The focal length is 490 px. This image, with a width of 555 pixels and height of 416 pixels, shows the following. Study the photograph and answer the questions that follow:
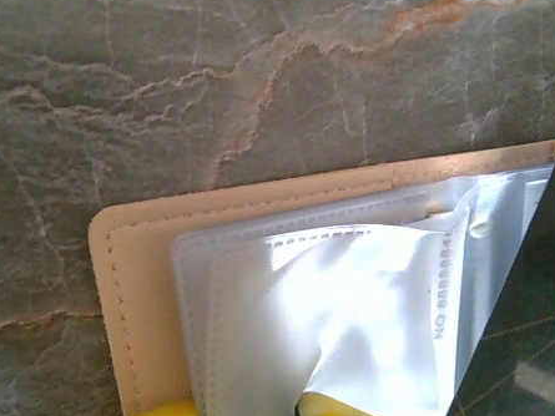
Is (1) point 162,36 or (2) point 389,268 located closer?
(1) point 162,36

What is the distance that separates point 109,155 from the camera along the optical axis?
0.079 m

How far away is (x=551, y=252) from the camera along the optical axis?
0.333ft

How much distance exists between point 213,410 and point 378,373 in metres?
0.037

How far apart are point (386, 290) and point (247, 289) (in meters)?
0.031

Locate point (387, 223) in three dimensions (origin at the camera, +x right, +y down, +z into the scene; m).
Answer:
(0.022, 0.003, 0.101)

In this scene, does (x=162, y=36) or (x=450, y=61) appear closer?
(x=162, y=36)

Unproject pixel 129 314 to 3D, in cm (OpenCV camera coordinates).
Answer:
(-2.6, 1.9, 8.4)

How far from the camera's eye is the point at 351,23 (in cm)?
9.3

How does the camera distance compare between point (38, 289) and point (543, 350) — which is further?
point (543, 350)

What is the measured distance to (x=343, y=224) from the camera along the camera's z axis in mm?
97

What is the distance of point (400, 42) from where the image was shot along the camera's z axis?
9.8cm

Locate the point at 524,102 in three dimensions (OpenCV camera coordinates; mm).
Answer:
(55, -23, 114)

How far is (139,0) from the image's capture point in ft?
0.255

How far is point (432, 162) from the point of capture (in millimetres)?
106

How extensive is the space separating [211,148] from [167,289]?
0.086ft

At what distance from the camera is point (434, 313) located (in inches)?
4.31

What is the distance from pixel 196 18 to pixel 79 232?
0.040 metres

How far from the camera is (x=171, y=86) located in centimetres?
8.2

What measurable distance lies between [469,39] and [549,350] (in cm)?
6.6

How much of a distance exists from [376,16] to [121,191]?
0.057 metres
